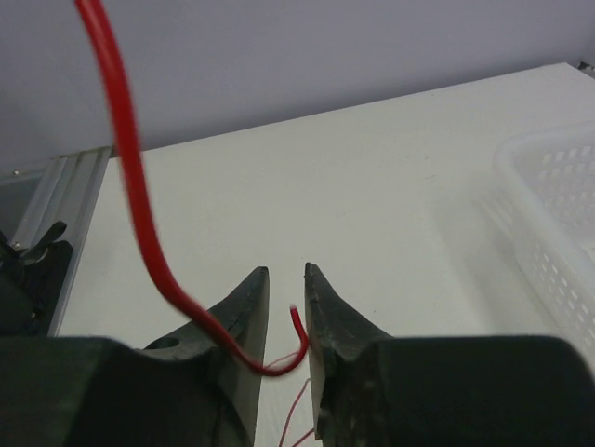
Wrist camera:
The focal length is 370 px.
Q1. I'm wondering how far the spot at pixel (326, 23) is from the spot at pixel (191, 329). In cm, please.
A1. 48.3 centimetres

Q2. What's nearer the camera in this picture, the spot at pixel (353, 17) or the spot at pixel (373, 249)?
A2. the spot at pixel (373, 249)

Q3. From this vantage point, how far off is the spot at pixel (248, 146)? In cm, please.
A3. 49.9 centimetres

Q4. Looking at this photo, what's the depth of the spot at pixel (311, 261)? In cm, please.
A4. 35.2 centimetres

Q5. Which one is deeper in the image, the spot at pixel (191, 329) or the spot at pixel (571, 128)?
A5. the spot at pixel (571, 128)

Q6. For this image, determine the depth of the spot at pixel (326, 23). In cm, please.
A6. 47.0 centimetres

